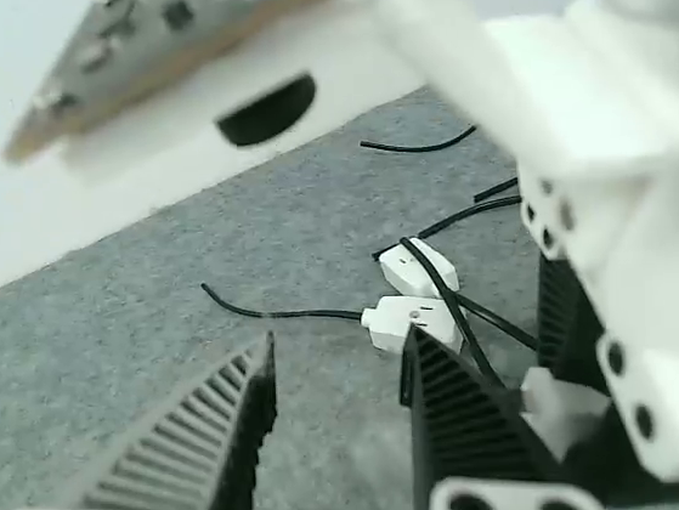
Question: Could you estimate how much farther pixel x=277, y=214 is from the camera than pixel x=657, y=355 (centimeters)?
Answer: 36.9

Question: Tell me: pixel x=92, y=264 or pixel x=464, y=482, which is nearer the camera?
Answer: pixel x=464, y=482

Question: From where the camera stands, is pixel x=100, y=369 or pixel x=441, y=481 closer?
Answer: pixel x=441, y=481

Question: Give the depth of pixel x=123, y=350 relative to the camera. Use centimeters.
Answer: 35.8

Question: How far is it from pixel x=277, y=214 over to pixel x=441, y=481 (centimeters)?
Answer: 37.4

